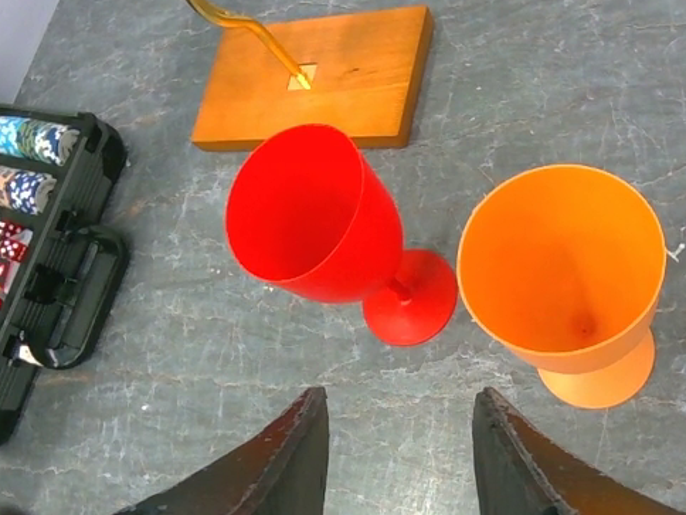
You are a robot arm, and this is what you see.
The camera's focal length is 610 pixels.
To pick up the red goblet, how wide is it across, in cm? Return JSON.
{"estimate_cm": 7.2}
